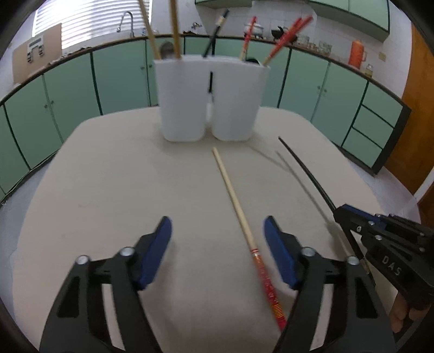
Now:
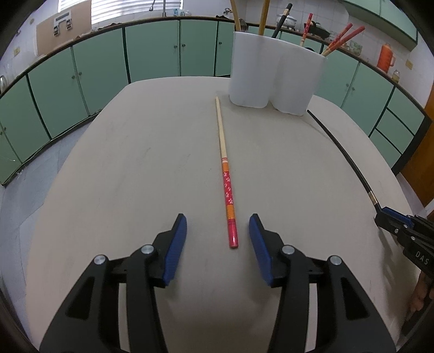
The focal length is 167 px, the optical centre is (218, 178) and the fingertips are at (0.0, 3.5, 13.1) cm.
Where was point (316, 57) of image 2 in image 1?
[253, 69]
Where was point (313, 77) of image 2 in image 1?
[253, 93]
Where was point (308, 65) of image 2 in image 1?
[245, 79]
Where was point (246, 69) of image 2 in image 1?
[172, 99]
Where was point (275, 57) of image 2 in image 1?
[202, 79]
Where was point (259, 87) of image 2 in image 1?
[191, 118]
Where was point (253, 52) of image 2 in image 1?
[176, 79]
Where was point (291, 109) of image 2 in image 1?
[233, 135]
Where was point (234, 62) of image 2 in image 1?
[159, 93]
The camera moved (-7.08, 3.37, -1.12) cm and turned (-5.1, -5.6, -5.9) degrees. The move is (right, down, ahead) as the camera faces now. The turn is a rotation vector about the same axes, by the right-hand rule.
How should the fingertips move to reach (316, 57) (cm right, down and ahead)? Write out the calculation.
Same point in image 1: (253, 69)
Lens distortion: too large to triangulate
Estimated depth: about 16.8 cm
Right of the camera: about 14.7 cm
Down from the camera: about -18.0 cm
From the fingertips = (right, down, depth) - fingertips = (14.7, -18.0, 16.8) - (0.0, 3.5, 13.1) = (14.7, -21.5, 3.7) cm
Between the fingers? no
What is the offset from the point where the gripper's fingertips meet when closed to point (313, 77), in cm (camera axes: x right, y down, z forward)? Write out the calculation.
Same point in image 1: (253, 93)
Lens distortion: too large to triangulate
Estimated depth: about 19.7 cm
Right of the camera: about 15.2 cm
Down from the camera: about -16.1 cm
From the fingertips = (right, down, depth) - fingertips = (15.2, -16.1, 19.7) - (0.0, 3.5, 13.1) = (15.2, -19.6, 6.6) cm
Between the fingers? no
